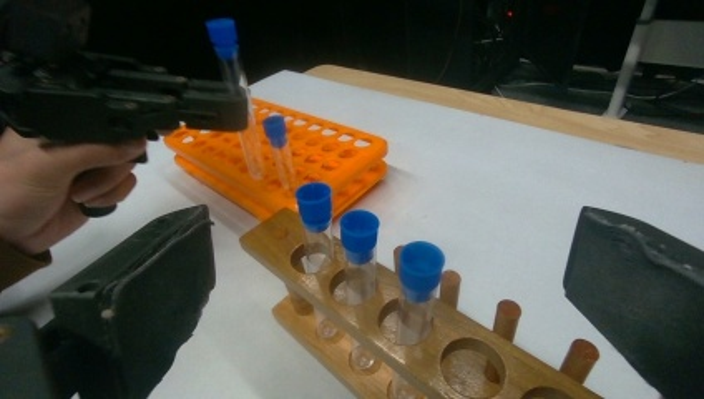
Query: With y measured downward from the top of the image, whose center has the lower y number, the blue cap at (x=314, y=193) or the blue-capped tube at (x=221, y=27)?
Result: the blue-capped tube
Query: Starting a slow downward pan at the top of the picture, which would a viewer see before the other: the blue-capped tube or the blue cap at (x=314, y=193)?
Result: the blue-capped tube
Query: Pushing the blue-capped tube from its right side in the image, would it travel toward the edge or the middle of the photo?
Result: the edge
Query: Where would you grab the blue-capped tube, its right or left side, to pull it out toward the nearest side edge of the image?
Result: left
